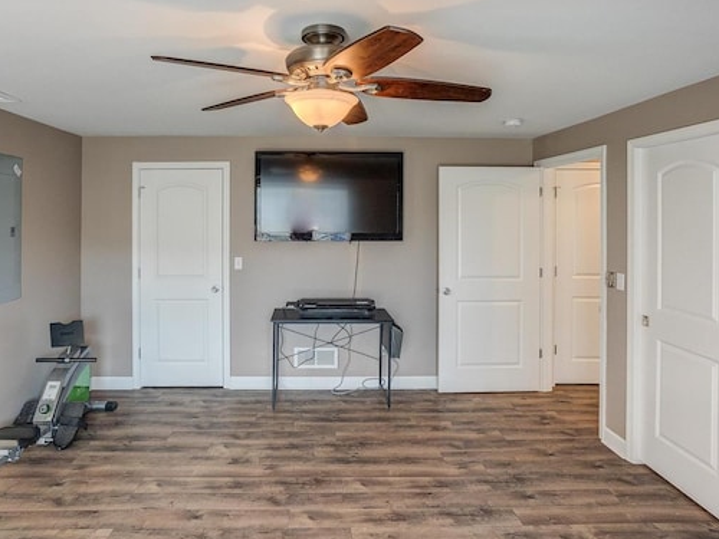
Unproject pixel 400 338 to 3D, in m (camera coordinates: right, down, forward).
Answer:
(0.36, 0.59, 4.37)

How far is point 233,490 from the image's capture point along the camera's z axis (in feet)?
9.53

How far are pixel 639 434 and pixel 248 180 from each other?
360 cm

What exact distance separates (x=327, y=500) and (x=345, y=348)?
1.95m

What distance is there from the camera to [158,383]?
469 centimetres

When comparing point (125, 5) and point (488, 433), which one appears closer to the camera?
point (125, 5)

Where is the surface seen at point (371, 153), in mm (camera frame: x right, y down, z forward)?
(110, -1019, 4389)

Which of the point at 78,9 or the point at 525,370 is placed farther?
the point at 525,370

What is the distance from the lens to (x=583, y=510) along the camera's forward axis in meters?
2.67

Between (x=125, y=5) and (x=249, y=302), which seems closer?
(x=125, y=5)

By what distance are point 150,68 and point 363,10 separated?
128 cm

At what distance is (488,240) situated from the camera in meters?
4.44

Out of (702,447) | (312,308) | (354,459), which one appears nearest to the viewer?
(702,447)

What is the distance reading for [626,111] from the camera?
3.14 meters

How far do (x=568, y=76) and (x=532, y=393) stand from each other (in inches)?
114

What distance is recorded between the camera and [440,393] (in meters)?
4.52

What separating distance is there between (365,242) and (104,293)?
2.39 meters

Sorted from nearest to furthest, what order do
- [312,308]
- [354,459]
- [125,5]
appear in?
[125,5]
[354,459]
[312,308]

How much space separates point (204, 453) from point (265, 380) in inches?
50.6

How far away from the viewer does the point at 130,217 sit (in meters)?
4.59

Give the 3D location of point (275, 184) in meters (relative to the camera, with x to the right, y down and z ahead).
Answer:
(-0.72, -0.73, 4.35)

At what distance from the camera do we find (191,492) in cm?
290

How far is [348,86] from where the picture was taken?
2016 mm
